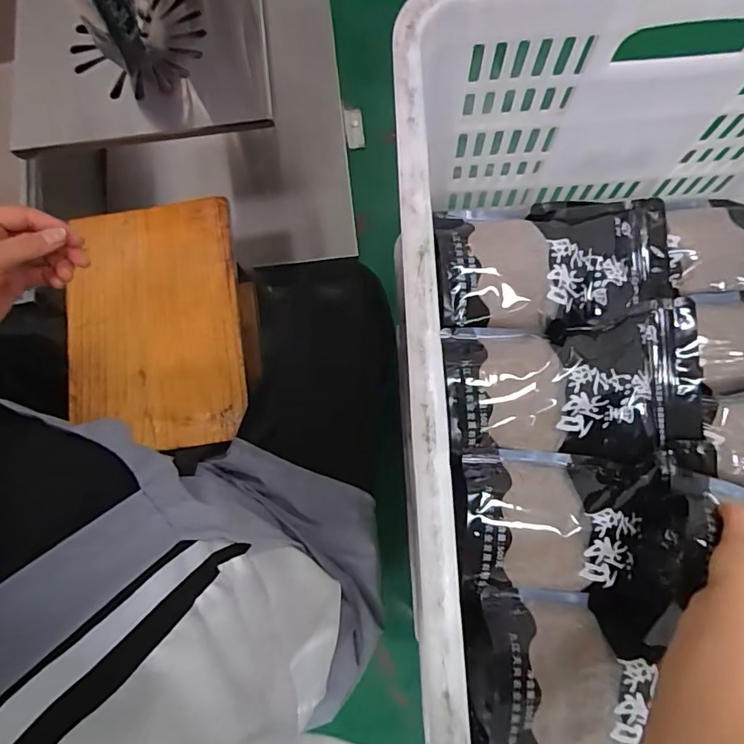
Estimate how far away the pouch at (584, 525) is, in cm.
43.9
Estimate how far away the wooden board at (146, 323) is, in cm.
60.5
